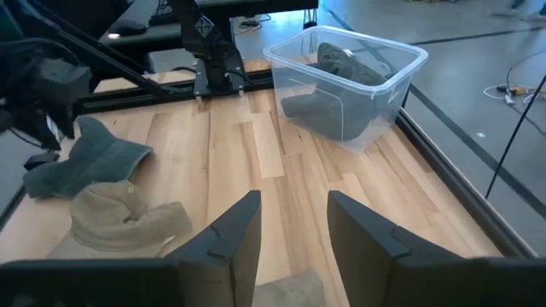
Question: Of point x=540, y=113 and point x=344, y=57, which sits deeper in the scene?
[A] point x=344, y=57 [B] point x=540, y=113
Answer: B

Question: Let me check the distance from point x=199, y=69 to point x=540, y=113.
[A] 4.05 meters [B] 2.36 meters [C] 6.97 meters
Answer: B

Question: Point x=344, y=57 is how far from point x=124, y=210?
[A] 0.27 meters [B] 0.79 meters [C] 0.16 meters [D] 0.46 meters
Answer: D

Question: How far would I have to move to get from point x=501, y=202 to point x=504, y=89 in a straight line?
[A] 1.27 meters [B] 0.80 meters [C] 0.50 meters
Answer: A

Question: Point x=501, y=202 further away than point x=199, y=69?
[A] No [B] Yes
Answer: B

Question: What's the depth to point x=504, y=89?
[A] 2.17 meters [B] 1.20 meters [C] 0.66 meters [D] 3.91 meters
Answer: A

